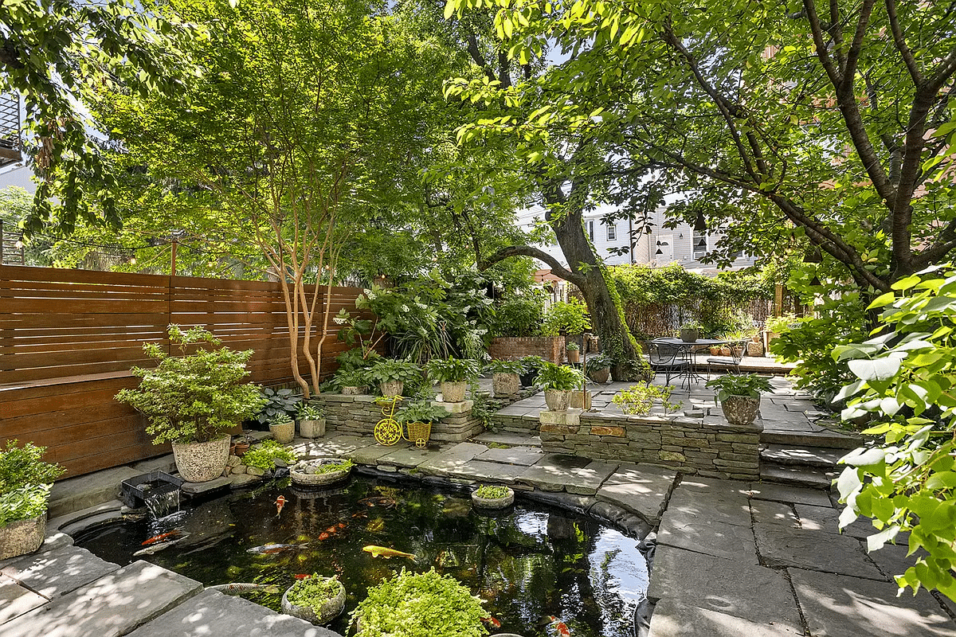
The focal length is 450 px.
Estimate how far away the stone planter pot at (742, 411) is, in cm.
418.0
